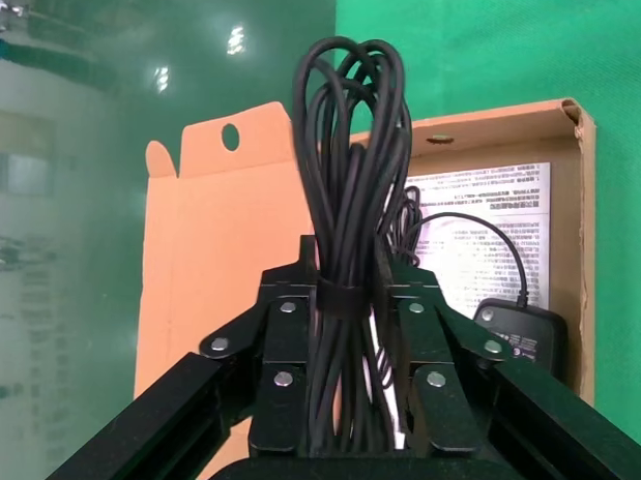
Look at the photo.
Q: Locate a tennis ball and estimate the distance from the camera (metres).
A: Not in the image.
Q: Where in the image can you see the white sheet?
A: (464,252)
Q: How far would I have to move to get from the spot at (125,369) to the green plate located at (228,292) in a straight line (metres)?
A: Not in this picture.
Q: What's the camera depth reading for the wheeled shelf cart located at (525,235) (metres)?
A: No wheeled shelf cart in view.
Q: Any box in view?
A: Yes.
